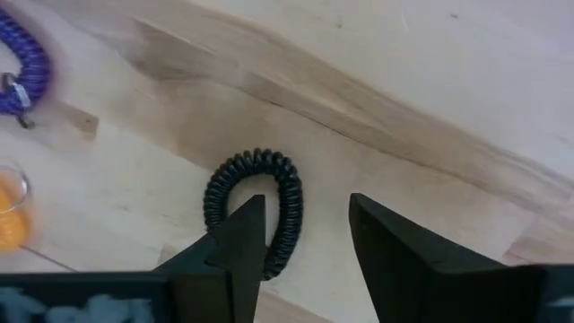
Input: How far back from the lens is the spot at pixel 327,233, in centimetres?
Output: 12.4 cm
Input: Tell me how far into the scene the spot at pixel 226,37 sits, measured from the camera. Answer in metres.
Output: 0.108 m
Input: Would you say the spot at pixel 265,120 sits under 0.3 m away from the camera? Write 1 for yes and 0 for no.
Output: 1
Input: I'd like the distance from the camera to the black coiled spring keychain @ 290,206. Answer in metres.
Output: 0.120 m
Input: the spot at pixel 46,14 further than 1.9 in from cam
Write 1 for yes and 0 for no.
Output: 1
